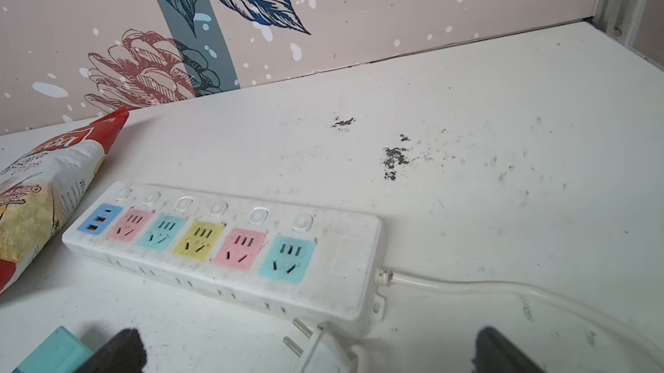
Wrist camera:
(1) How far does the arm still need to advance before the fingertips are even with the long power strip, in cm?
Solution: 14.0 cm
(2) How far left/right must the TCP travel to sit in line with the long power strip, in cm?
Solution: left by 6.2 cm
